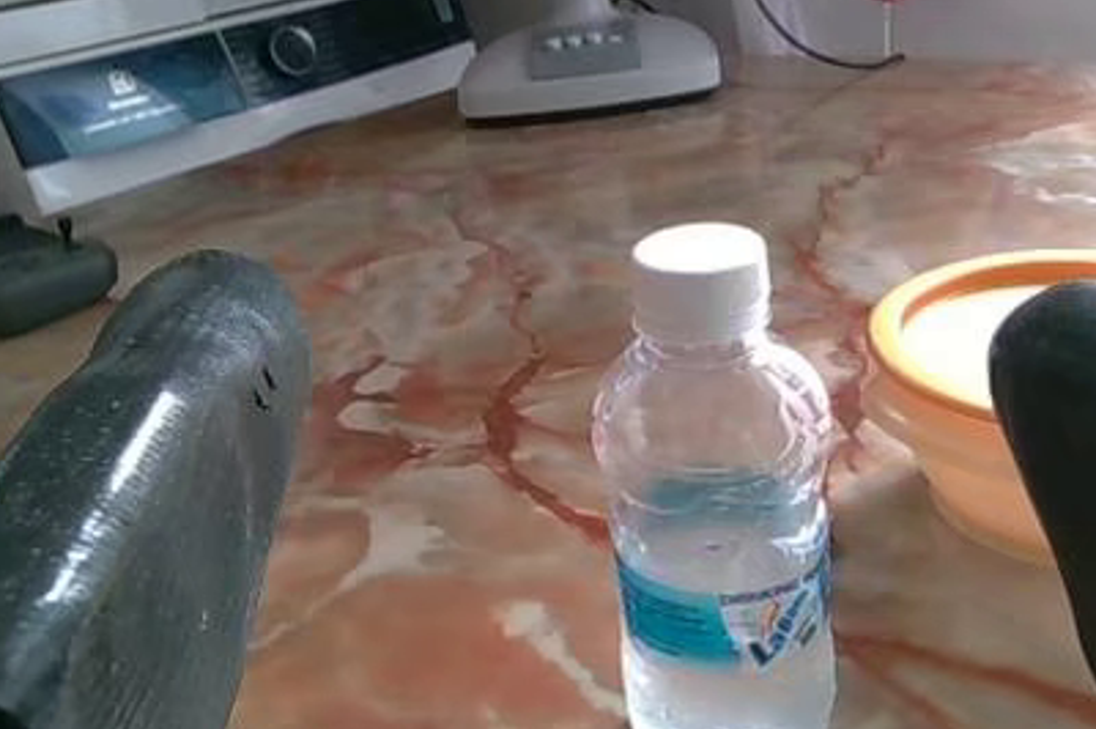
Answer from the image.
Input: Using depth, how far is the white cap near [700, 283] from the bottle near [713, 415]? Give it in centimetres. Roughly is fine.
Output: It's about 3 centimeters.
Input: check: width of the white cap < 7 centimeters?
Output: Yes
Input: From the camera, how far is the white cap? Give it in centimetres. Roughly is fine.
Output: That's 23 centimeters.
